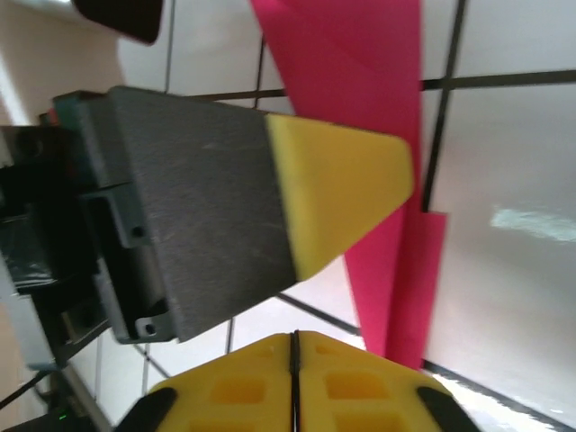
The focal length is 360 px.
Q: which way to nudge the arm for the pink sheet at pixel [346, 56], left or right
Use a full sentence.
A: For alignment with the pink sheet at pixel [346, 56], the direction of travel is right.
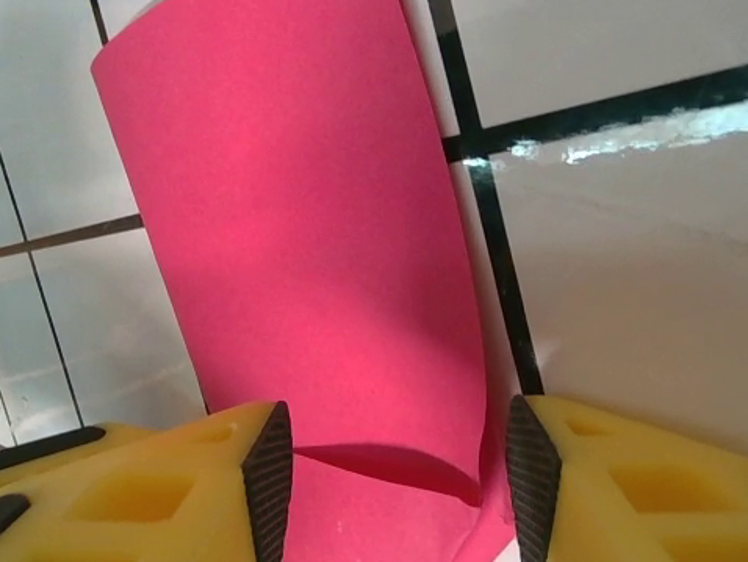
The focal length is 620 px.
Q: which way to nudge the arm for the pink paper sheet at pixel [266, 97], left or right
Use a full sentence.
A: For alignment with the pink paper sheet at pixel [266, 97], the direction of travel is left.
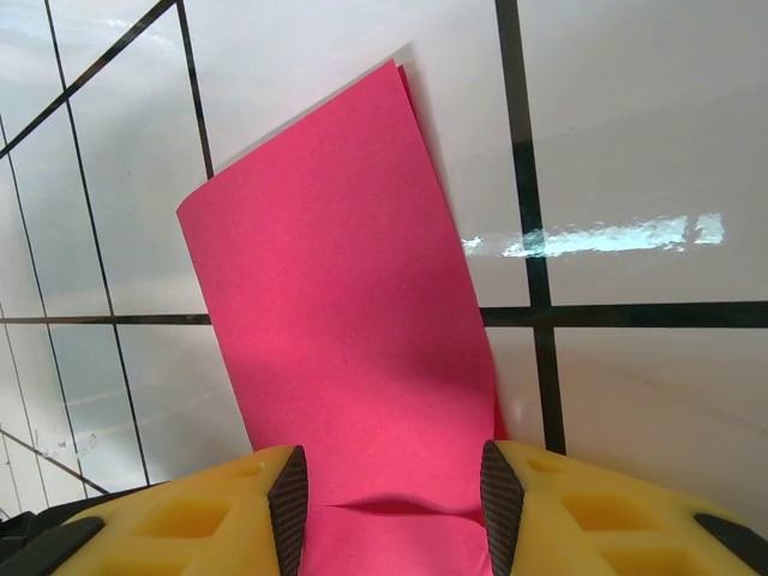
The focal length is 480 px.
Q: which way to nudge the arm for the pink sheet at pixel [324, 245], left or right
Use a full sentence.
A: For alignment with the pink sheet at pixel [324, 245], the direction of travel is left.
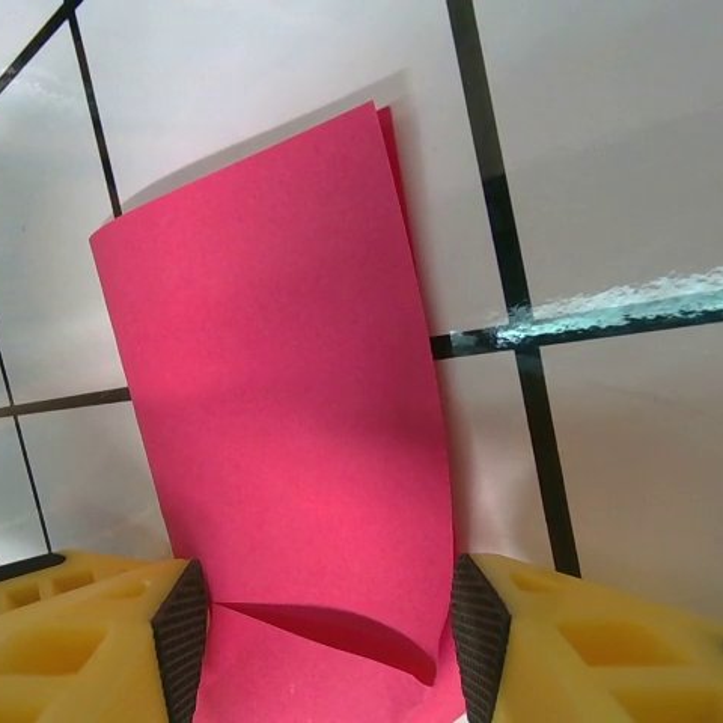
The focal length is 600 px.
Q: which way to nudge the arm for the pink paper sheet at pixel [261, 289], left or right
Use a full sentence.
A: For alignment with the pink paper sheet at pixel [261, 289], the direction of travel is left.
